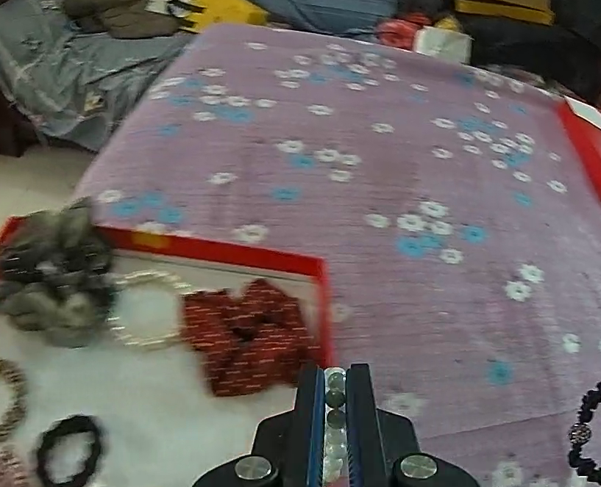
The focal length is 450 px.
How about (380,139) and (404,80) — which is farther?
(404,80)

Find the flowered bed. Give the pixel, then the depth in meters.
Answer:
[413,153], 0.506 meters

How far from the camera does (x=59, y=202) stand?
1.41 meters

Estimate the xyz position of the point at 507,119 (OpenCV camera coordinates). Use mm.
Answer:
(305, -189, 608)

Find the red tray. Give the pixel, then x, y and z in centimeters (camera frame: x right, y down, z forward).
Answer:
(220, 252), at (-6.1, 0.7, 34.3)

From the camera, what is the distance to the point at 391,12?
1440mm

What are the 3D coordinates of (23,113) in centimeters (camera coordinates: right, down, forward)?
(-98.8, -46.4, 133.9)

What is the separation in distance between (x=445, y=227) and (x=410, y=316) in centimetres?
11.9

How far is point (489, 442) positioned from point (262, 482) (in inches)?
10.81

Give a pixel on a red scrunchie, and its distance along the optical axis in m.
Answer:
(251, 336), 0.286 m

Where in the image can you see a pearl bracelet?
[148, 311]

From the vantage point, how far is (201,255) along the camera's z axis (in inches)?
13.55

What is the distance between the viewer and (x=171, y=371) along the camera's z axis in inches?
11.29

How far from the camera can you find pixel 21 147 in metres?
1.54

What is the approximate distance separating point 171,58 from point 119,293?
1155 mm

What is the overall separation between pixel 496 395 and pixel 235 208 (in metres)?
0.28

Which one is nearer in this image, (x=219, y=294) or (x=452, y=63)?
(x=219, y=294)

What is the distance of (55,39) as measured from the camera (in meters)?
1.32

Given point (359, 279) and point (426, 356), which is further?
point (359, 279)

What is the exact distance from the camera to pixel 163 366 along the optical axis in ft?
0.94

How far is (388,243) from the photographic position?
40.5 cm

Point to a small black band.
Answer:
[67, 452]

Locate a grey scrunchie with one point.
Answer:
(54, 277)
